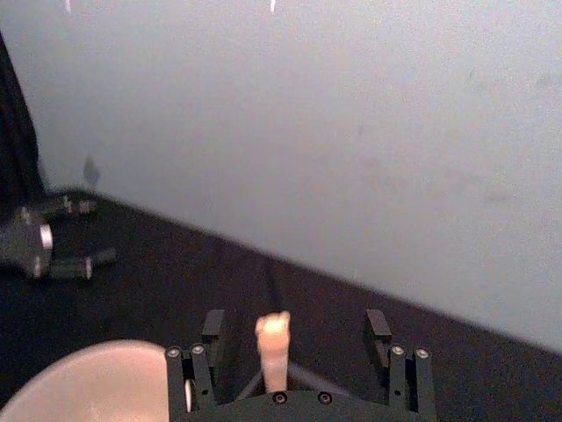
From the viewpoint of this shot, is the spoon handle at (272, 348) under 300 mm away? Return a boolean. True
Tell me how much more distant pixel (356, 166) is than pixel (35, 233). Approx. 105 mm.
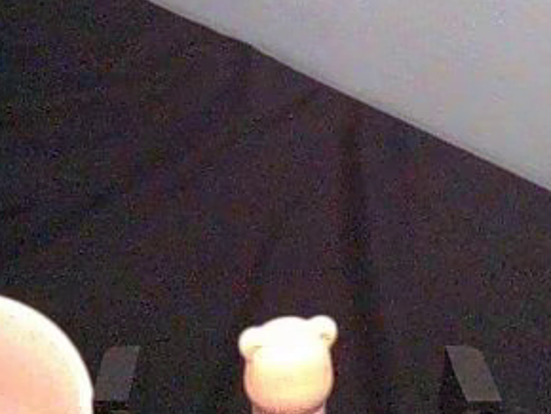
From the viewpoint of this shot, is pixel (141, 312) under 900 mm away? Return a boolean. True
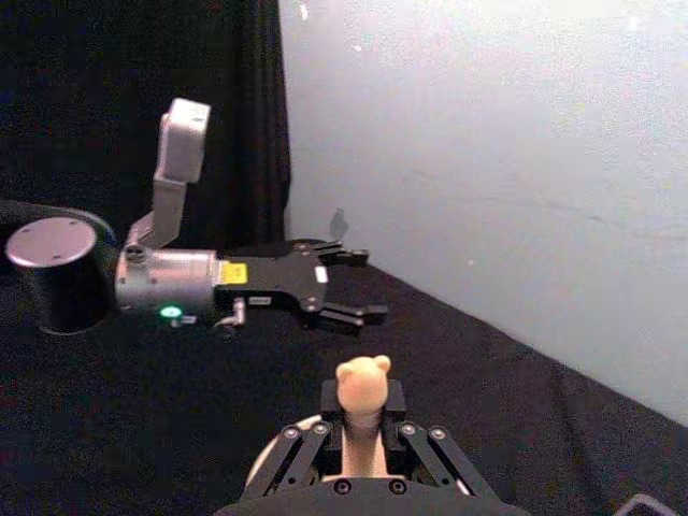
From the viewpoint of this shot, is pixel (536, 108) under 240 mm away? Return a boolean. False
